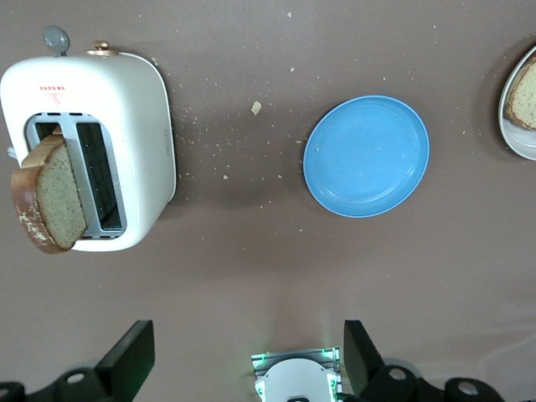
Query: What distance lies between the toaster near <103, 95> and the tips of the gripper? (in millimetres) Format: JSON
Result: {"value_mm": 281}
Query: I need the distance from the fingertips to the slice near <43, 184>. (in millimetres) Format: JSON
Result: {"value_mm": 258}
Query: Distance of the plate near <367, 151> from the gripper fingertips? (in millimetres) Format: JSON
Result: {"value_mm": 416}
